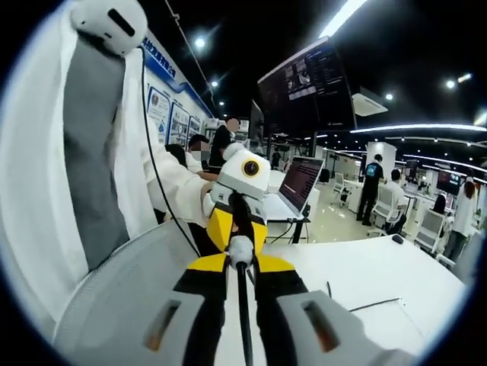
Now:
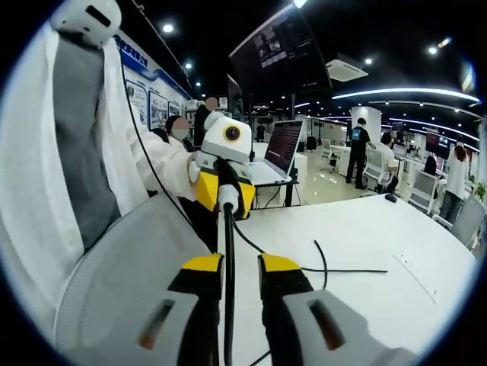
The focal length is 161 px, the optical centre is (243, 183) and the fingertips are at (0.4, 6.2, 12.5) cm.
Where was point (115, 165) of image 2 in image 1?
[126, 186]
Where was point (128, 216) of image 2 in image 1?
[137, 240]
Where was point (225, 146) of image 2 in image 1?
[242, 181]
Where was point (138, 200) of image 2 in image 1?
[146, 223]
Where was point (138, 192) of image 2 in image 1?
[147, 215]
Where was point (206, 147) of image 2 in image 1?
[223, 179]
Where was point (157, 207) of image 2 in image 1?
[166, 233]
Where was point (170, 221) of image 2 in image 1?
[179, 249]
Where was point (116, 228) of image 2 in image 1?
[122, 251]
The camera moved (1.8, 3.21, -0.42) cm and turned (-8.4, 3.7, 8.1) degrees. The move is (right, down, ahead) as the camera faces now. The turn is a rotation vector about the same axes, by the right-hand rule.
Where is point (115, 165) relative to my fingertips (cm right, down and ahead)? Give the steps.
In image 1: (126, 186)
Lens distortion: too large to triangulate
Depth ≈ 21.8 cm
Right of the camera ≈ -22.9 cm
Down from the camera ≈ -3.2 cm
Offset = (right, down, depth) - fingertips = (-22.9, -3.2, 21.8) - (0.4, 6.2, 12.5) = (-23.3, -9.4, 9.3) cm
Is that point where the fingertips would close? no
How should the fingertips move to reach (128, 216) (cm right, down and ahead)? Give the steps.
In image 1: (137, 240)
Lens distortion: too large to triangulate
Depth ≈ 21.1 cm
Right of the camera ≈ -19.0 cm
Down from the camera ≈ 5.3 cm
Offset = (right, down, depth) - fingertips = (-19.0, 5.3, 21.1) - (0.4, 6.2, 12.5) = (-19.4, -0.9, 8.6) cm
Is that point where the fingertips would close? no
